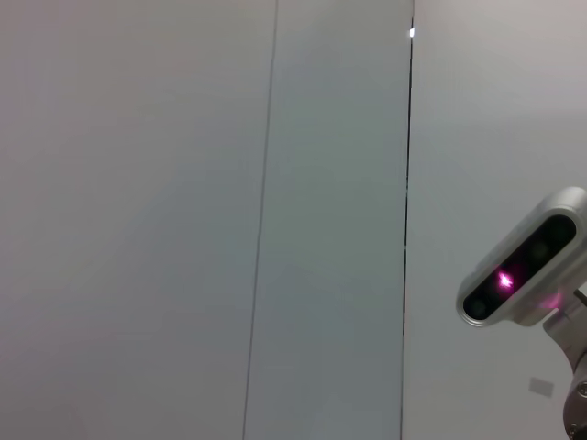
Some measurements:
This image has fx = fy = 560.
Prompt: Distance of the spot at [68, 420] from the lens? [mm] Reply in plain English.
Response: From the lens, the spot at [68, 420] is about 380 mm away.

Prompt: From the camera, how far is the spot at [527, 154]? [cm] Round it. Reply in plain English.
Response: The spot at [527, 154] is at a depth of 80 cm.

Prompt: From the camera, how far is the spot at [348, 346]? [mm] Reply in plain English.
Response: From the lens, the spot at [348, 346] is about 714 mm away.

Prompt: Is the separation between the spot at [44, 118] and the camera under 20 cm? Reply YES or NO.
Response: NO

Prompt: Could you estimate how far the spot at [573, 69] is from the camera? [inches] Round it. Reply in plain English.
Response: The depth of the spot at [573, 69] is 31 in.

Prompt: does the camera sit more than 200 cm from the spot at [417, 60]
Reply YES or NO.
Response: NO

